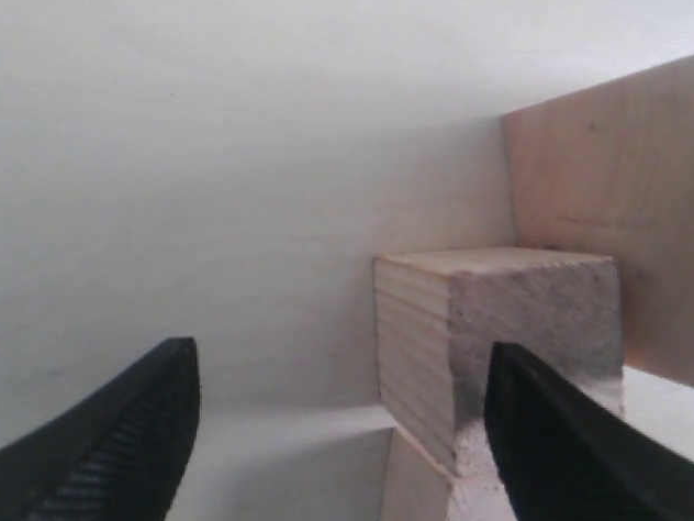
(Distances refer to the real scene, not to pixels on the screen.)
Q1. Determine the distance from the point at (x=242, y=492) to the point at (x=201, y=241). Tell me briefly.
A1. 79 mm or so.

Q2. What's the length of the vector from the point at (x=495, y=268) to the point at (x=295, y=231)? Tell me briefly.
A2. The distance is about 65 mm.

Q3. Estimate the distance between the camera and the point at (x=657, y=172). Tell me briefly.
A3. I'd estimate 132 mm.

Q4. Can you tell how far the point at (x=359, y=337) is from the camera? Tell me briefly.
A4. 180 mm or so.

